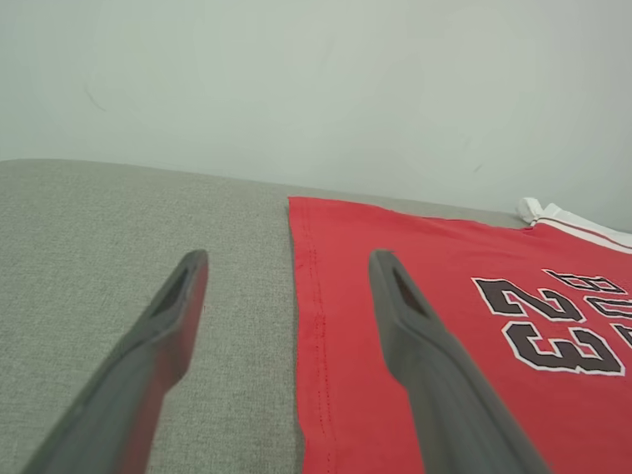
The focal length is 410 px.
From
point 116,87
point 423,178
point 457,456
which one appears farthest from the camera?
point 423,178

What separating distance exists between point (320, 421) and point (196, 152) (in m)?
0.449

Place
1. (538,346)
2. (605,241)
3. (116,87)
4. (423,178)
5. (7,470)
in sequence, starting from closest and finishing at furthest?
(7,470), (538,346), (605,241), (116,87), (423,178)

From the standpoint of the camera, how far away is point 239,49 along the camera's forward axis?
499 mm

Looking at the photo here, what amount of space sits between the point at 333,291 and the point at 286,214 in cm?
10.6

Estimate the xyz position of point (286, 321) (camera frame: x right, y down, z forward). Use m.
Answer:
(-0.019, 0.052, 0.250)

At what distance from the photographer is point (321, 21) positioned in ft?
1.627

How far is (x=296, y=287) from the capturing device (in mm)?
273

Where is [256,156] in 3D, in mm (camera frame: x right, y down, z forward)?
(-87, -115, 575)

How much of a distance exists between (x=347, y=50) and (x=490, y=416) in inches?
20.64

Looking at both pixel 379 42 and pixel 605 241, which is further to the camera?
pixel 379 42

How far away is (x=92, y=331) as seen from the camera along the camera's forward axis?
219 millimetres

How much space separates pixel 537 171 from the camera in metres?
0.644

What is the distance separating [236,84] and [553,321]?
0.435 meters

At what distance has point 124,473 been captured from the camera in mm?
60

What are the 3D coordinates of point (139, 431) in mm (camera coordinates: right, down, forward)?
(-29, 32, 66)

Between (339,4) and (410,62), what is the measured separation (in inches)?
4.69

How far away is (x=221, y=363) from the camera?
0.716 ft

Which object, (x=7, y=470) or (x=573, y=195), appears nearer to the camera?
(x=7, y=470)

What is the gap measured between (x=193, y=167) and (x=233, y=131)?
0.080m

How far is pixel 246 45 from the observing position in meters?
0.497

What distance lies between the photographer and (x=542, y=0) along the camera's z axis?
1.696 ft

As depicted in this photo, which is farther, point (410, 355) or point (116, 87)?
point (116, 87)
